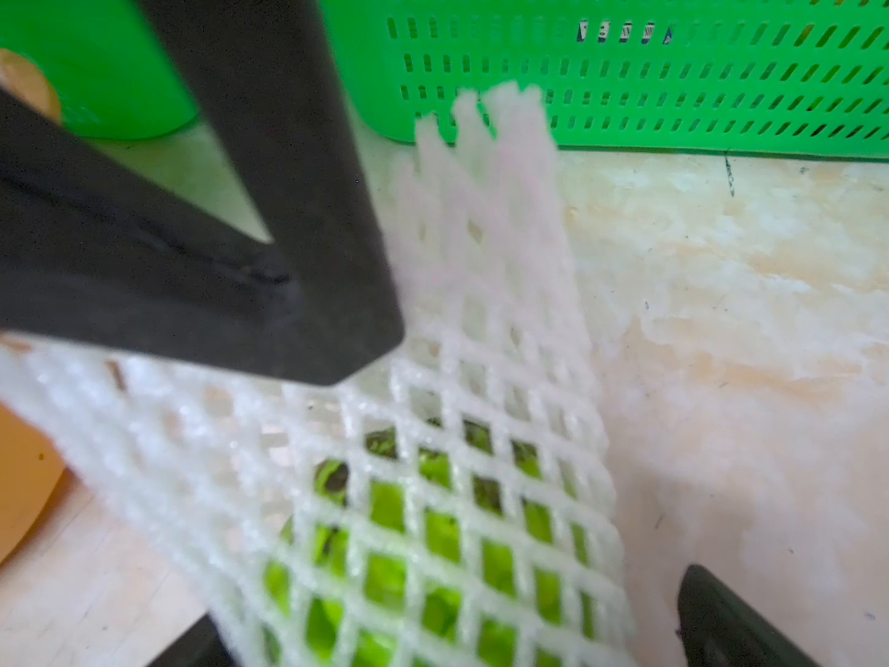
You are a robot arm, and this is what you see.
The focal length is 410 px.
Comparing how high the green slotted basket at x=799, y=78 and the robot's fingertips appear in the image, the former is higher.
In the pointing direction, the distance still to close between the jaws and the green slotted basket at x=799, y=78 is 12.0 centimetres.
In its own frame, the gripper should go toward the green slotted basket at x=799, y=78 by 12.3 centimetres right and 10.8 centimetres up.
